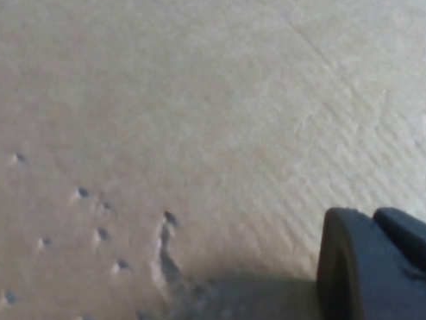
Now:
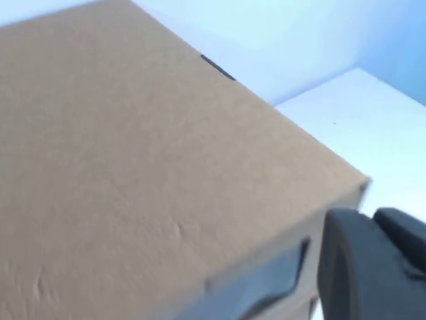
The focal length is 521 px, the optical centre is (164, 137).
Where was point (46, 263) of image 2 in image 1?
[170, 192]
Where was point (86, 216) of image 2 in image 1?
[243, 85]
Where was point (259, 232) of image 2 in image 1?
out of view
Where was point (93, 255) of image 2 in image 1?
[278, 186]
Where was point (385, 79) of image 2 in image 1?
out of view
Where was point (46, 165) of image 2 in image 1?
out of view
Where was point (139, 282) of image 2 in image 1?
hidden
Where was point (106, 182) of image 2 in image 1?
[271, 14]
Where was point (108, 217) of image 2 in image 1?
[292, 96]
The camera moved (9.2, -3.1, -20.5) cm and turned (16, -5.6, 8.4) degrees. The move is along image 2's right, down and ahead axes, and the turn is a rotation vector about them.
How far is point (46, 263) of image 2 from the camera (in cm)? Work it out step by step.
Same point in image 1: (170, 192)
Lens distortion: small
Corrected for the turn = (170, 192) rotated by (-16, 5.6, -8.4) degrees = (244, 343)
Parallax in x = 244 - 46 = 198 px
Pixels from centre = 244 - 164 = 80 px
Depth = (focal length * move right - pixels from centre * move ahead) / parallax = (521 * 9.2 - 80 * (-20.5)) / 198 = (4793.2 - (-1640)) / 198 = 6433.2 / 198 = 32.5 cm
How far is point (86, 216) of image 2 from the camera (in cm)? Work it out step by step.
Same point in image 1: (243, 85)
Lens distortion: small
Corrected for the turn = (243, 85) rotated by (-16, 5.6, -8.4) degrees = (299, 216)
Parallax in x = 299 - 86 = 213 px
Pixels from centre = 299 - 164 = 135 px
Depth = (focal length * move right - pixels from centre * move ahead) / parallax = (521 * 9.2 - 135 * (-20.5)) / 213 = (4793.2 - (-2767.5)) / 213 = 7560.7 / 213 = 35.5 cm
